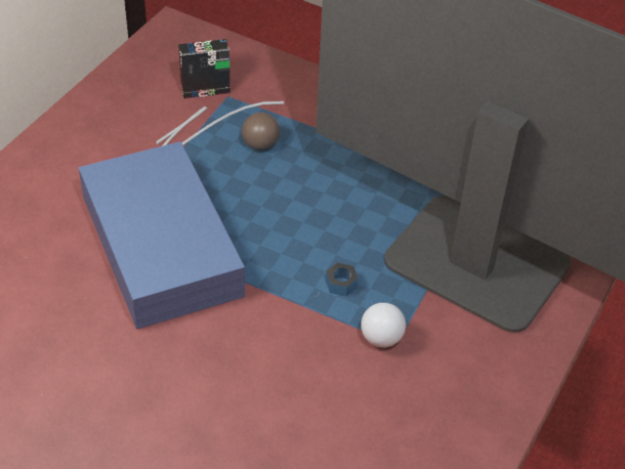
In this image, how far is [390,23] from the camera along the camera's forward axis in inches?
54.14

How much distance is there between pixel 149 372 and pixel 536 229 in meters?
0.523

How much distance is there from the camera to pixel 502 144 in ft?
4.431

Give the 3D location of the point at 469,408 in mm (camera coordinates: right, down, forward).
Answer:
(193, 215, 1389)

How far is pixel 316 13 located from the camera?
138.53 inches

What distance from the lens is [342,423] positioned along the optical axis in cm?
136.8

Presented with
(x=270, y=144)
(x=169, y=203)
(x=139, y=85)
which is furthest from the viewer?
(x=139, y=85)

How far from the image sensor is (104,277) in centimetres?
151.3

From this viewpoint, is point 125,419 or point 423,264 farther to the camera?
point 423,264

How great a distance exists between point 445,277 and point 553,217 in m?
0.181

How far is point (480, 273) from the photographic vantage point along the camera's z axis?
4.971ft

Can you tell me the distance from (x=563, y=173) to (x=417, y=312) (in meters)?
0.275

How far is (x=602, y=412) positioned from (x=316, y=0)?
1639 mm

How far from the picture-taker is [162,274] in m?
1.439

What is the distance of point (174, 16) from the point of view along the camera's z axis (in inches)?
75.43

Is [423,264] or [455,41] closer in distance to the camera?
[455,41]

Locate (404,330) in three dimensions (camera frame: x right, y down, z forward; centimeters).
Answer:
(11.7, 12.2, 143.1)
